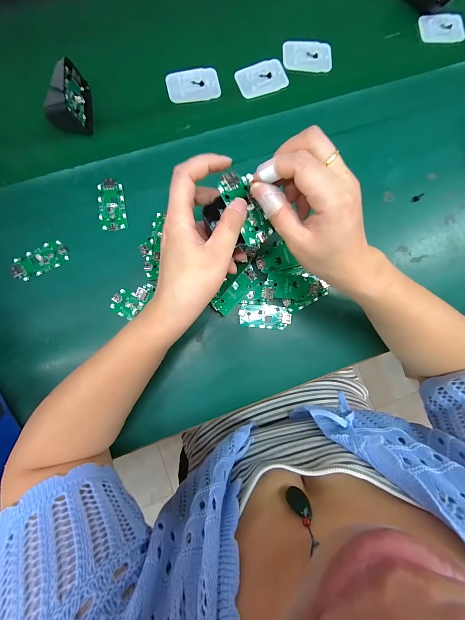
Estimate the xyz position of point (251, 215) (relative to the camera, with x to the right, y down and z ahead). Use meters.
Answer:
(0.017, -0.083, 0.219)

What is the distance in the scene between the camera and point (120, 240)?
12.04 inches

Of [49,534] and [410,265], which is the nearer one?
[49,534]

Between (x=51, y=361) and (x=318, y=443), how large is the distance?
30.4cm

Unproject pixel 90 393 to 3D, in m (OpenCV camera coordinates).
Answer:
(-0.120, 0.070, 0.208)

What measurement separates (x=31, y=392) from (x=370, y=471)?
350mm

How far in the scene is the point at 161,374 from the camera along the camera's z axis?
292mm

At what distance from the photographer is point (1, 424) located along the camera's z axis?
0.253 meters

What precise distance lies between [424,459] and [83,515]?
0.866 feet

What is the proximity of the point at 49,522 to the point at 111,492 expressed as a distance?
4.2 centimetres

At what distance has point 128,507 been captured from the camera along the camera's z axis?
0.206 metres

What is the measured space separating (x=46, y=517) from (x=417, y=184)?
1.723 ft

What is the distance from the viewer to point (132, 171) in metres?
0.314

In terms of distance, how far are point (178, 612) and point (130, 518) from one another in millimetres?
75

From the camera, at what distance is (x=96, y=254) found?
30.0cm

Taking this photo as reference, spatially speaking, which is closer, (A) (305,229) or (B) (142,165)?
(A) (305,229)

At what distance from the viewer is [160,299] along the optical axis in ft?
0.633

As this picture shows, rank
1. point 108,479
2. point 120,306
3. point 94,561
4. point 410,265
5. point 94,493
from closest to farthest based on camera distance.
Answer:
point 94,561 < point 94,493 < point 108,479 < point 120,306 < point 410,265

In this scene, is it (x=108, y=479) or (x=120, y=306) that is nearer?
(x=108, y=479)

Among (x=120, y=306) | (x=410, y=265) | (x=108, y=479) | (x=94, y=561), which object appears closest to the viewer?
(x=94, y=561)

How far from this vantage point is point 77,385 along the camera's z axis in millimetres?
211

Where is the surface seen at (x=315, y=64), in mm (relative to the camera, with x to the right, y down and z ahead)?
(117, -346, 351)

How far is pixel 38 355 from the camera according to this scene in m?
0.287
